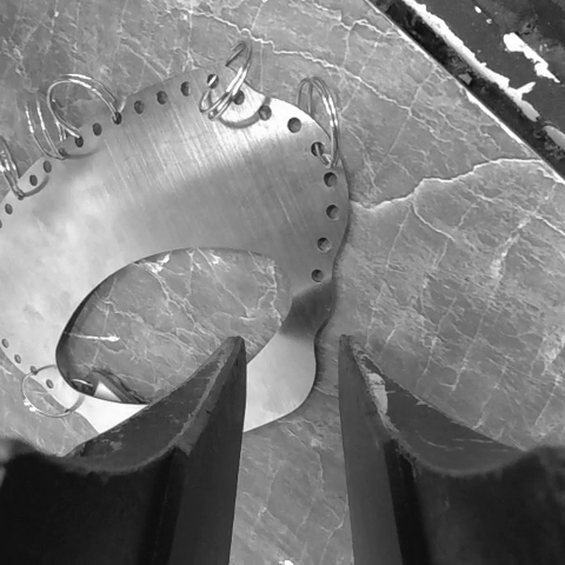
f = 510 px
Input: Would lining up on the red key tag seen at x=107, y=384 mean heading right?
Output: No.
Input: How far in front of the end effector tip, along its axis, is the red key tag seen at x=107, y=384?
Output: ~0.020m.
